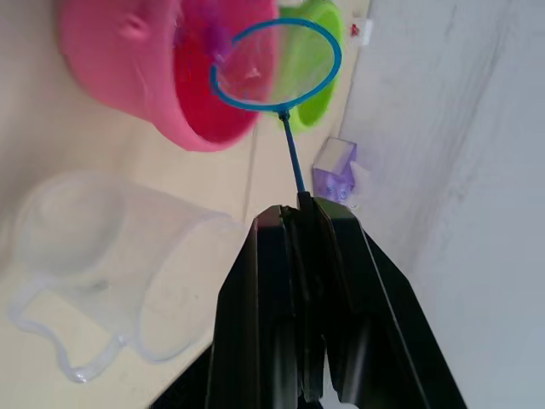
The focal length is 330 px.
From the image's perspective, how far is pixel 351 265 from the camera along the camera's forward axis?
6.2 cm

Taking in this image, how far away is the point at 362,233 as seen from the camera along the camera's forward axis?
0.070 metres

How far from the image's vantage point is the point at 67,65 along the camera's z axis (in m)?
0.199

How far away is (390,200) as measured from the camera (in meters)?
0.778

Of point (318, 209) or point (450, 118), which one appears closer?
point (318, 209)

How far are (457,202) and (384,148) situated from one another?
0.193 metres

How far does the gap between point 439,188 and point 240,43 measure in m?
0.647

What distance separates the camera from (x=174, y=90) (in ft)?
0.487

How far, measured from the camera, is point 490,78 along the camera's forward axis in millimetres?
612

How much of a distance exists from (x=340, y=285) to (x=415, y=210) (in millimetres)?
765

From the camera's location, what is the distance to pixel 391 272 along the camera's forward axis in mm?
64

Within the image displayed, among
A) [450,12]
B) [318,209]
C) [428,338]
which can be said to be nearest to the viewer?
[428,338]

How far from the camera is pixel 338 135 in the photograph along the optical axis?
2.569ft

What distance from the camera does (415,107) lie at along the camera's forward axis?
0.695 meters

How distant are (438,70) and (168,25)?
2.184 feet

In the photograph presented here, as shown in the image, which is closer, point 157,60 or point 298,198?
point 298,198

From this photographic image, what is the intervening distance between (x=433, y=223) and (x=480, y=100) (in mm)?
273

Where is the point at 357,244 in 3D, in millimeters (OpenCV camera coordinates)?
(17, 8, 67)

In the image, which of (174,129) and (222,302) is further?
(174,129)

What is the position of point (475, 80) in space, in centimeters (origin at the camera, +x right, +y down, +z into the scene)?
(38.5, -23.0, 62.5)

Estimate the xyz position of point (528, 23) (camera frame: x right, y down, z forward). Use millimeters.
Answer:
(437, -305, 564)

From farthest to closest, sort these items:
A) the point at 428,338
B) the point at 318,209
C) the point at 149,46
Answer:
the point at 149,46 → the point at 318,209 → the point at 428,338
